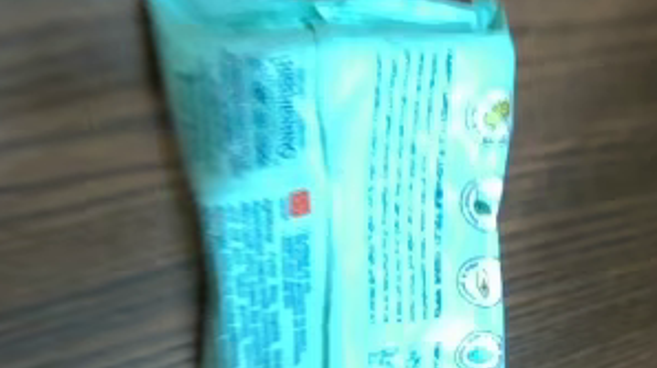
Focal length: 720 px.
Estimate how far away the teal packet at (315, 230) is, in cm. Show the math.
Physical size: about 6.3 cm
Endpoints: (206, 243), (497, 210)
Size in pixels = sqrt((497 - 206)^2 + (243 - 210)^2) = 293 px
Depth = focal length * physical size / size in pixels = 720 * 6.3 / 293 = 15.5 cm
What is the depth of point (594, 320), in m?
0.208
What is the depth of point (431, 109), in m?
0.150
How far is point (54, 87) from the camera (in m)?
0.149
